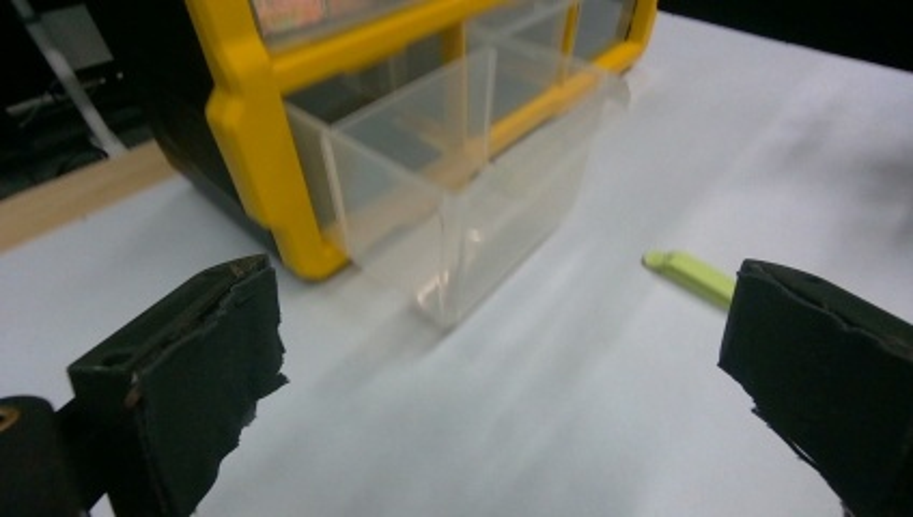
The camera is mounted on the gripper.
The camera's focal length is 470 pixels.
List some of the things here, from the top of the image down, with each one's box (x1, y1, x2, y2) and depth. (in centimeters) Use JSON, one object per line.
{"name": "yellow black storage cabinet", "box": [88, 0, 657, 280], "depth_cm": 17.3}
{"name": "green marker", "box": [642, 252, 736, 310], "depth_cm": 25.1}

